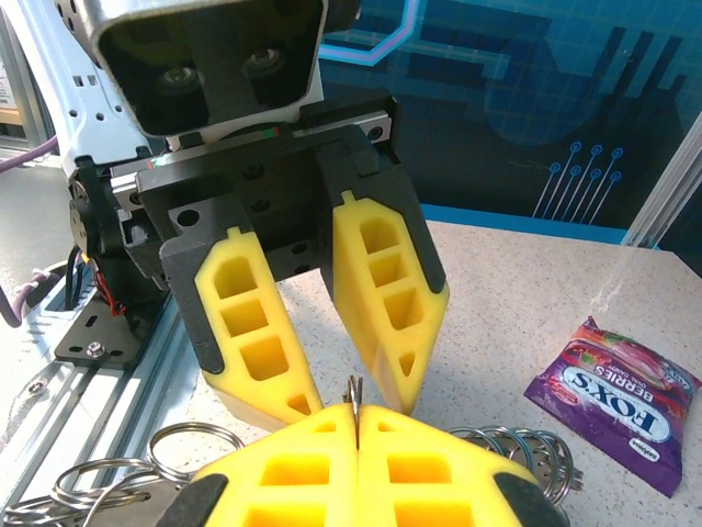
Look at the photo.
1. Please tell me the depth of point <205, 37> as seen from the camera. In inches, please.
around 3.3 inches
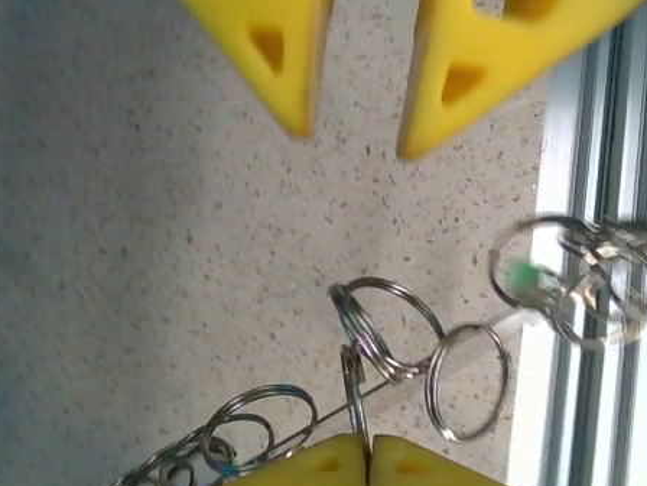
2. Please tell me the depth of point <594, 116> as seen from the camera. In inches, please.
around 12.4 inches
